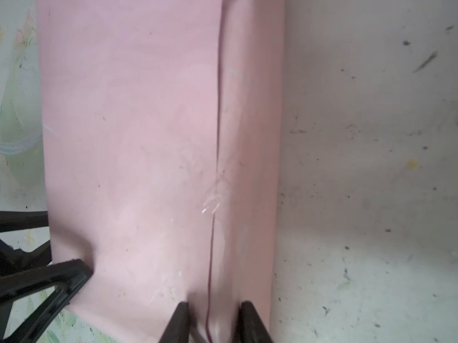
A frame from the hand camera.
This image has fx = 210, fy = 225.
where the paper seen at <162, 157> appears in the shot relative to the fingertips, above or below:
above
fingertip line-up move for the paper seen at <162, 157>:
22 mm left, 59 mm up
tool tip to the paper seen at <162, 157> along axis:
29 mm
